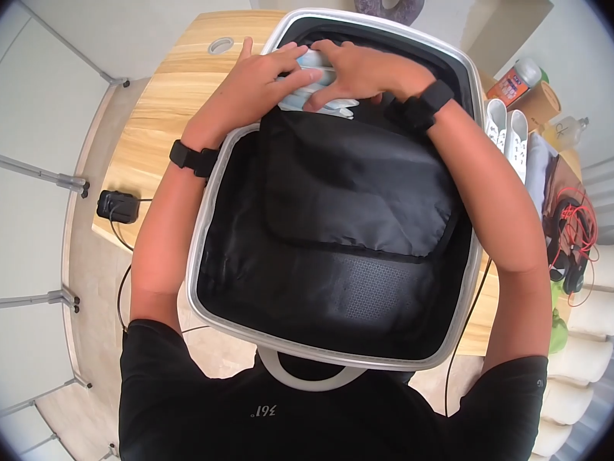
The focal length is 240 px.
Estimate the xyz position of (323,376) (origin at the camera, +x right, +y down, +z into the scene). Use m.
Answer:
(0.023, 0.189, 0.264)

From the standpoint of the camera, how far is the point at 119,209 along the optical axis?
0.309 meters

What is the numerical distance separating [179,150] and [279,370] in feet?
0.954

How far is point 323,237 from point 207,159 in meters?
0.176

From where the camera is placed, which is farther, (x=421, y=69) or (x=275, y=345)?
(x=275, y=345)

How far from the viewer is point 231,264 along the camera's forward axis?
1.041 ft

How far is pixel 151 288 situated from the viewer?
0.250 meters

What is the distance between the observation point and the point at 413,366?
229mm

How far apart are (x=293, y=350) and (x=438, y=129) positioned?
10.74 inches

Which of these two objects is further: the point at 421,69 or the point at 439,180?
the point at 439,180

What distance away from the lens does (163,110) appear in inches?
13.54

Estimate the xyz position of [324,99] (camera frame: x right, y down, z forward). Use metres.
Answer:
(0.023, -0.159, 0.256)

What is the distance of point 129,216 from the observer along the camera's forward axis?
12.16 inches

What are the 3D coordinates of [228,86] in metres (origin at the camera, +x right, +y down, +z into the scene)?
(-0.087, -0.163, 0.220)

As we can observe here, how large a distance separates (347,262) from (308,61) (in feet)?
0.970

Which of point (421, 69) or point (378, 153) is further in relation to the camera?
point (378, 153)

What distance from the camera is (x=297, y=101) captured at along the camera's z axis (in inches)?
11.15

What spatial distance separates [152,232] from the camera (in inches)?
9.70

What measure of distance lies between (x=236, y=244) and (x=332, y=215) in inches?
5.37

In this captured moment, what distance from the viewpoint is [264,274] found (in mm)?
319

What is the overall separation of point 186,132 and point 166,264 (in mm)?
163
